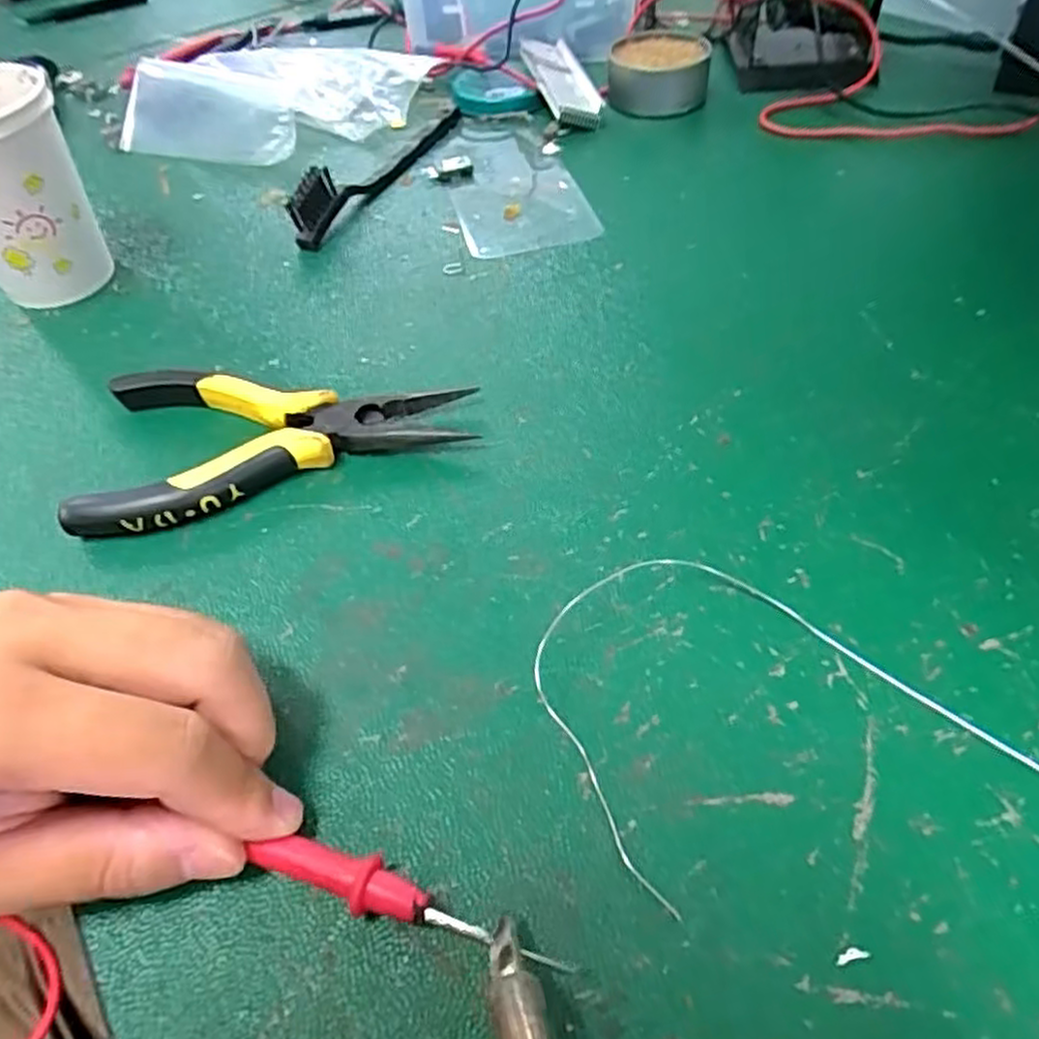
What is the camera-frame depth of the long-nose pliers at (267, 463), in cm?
30.0
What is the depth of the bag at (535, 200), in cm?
43.9
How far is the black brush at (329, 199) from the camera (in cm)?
42.7
